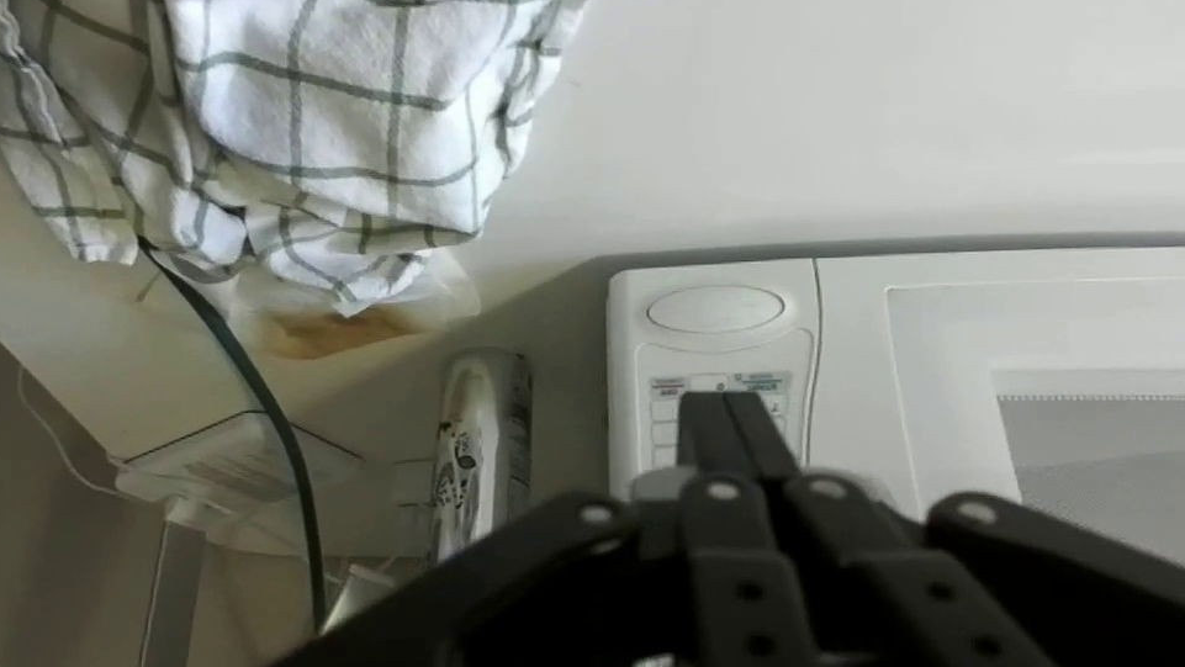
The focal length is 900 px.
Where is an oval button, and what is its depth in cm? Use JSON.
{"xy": [705, 310], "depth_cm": 43.7}
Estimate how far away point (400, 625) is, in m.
0.098
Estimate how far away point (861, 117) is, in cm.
38.7
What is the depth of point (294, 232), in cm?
41.2
